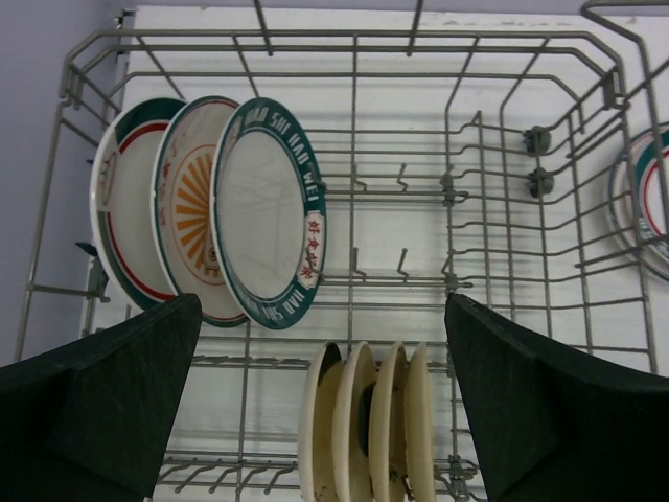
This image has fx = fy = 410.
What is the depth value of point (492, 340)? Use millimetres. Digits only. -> 103
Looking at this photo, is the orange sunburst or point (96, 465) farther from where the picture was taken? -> orange sunburst
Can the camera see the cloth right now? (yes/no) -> No.
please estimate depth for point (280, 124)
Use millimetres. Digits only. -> 370
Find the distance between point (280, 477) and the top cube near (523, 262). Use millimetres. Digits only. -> Top cube not found.
